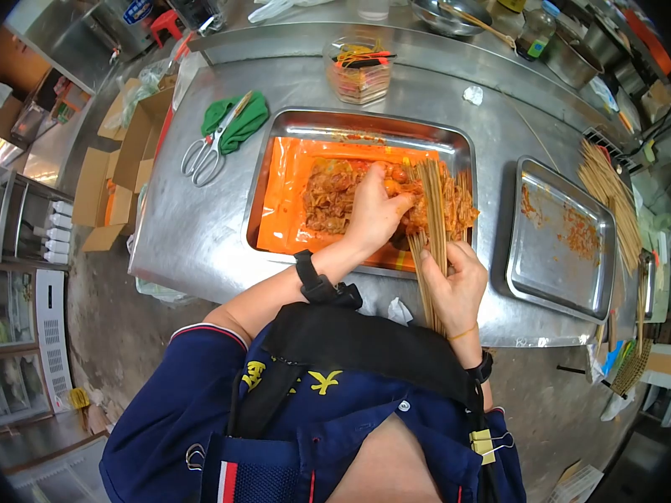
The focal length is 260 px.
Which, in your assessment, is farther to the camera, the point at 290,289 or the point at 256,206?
the point at 256,206

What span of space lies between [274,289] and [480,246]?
37.4 centimetres

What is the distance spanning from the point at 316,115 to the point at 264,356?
432 mm

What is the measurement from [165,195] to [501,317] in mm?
735

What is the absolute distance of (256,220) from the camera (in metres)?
0.43

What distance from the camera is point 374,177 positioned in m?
0.30

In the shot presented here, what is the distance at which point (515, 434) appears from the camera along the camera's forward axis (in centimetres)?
85.6

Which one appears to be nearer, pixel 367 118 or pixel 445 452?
pixel 445 452

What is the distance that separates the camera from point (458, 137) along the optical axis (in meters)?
0.43

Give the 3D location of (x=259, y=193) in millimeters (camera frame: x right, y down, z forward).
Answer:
(-134, -103, 439)

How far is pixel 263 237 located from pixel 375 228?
219mm

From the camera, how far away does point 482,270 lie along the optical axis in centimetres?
27.1

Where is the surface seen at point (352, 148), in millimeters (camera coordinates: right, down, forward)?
(33, -190, 454)

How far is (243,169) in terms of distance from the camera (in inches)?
18.51

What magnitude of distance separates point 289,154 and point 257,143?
91 millimetres

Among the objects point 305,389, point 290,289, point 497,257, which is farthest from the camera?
point 497,257

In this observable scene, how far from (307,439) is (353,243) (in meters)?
0.21

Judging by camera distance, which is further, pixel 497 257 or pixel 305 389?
pixel 497 257

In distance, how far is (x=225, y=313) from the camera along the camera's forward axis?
29.1 centimetres

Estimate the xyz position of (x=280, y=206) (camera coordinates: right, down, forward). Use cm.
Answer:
(-9.8, -8.0, 44.9)

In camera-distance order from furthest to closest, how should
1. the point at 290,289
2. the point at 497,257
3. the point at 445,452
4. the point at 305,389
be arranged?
the point at 497,257, the point at 290,289, the point at 305,389, the point at 445,452

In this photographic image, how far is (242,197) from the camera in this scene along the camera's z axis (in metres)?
0.46

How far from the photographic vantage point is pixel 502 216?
1.446ft
